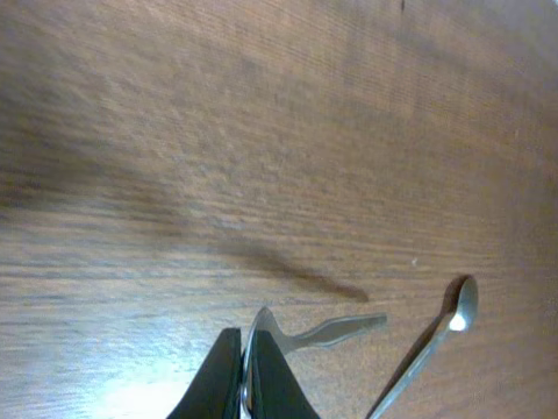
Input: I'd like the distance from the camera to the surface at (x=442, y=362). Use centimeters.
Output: about 26.7 centimeters
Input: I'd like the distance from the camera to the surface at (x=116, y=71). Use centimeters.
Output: about 12.2 centimeters
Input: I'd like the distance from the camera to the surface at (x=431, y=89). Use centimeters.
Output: about 24.1 centimeters
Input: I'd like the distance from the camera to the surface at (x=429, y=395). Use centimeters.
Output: about 26.0 centimeters
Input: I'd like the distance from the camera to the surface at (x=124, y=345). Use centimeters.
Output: about 12.9 centimeters
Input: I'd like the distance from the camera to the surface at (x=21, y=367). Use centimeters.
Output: about 10.9 centimeters
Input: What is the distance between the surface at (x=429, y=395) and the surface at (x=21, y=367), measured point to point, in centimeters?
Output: about 24.6 centimeters
